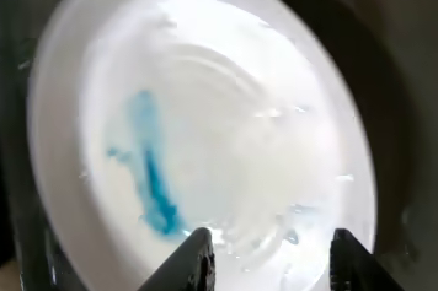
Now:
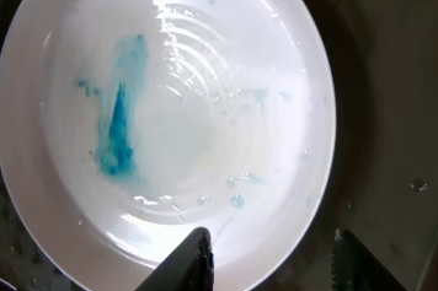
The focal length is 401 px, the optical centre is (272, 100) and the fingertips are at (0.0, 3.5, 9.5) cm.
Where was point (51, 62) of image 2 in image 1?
[80, 138]
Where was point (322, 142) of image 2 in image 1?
[358, 154]
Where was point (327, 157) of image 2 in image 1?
[367, 169]
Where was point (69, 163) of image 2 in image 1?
[125, 233]
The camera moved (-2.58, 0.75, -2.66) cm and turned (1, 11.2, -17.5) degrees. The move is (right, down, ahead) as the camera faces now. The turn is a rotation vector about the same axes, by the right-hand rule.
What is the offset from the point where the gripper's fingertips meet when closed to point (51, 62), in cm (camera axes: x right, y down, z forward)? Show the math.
Same point in image 1: (80, 138)
Lens distortion: small
Without the rotation = (80, 138) rotated by (-1, -11.2, 17.5) degrees = (-31, 70)
Disparity in x = -31 − 51 = -82 px
Pixels from centre = -31 − 272 = -303 px
Depth = (focal length × move right − pixels from centre × move ahead) / disparity = (401 × (-2.58) − (-303) × (-2.66)) / (-82) = (-1034.58 − 805.98) / (-82) = -1840.56 / (-82) = 22.4 cm
Right of the camera ≈ -12.5 cm
Down from the camera ≈ -2.2 cm
Offset = (right, down, depth) − fingertips = (-12.5, -2.2, 22.4) − (0.0, 3.5, 9.5) = (-12.5, -5.7, 12.9) cm
Is that point where the fingertips would close? no
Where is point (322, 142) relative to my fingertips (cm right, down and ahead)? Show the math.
Same point in image 1: (358, 154)
Lens distortion: small
Without the rotation = (358, 154) rotated by (-1, -11.2, 17.5) degrees = (259, 171)
Disparity in x = 259 − 322 = -63 px
Pixels from centre = 259 − 272 = -13 px
Depth = (focal length × move right − pixels from centre × move ahead) / disparity = (401 × (-2.58) − (-13) × (-2.66)) / (-63) = (-1034.58 − 34.58) / (-63) = -1069.16 / (-63) = 17.0 cm
Right of the camera = (x − centre x) × depth / focal length = (322 − 272) × 17.0 / 401 = 2.1 cm
Down from the camera = (y − centre y) × depth / focal length = (142 − 100) × 17.0 / 401 = 1.8 cm
Offset = (right, down, depth) − fingertips = (2.1, 1.8, 17.0) − (0.0, 3.5, 9.5) = (2.1, -1.7, 7.5) cm
Is that point where the fingertips would close? no
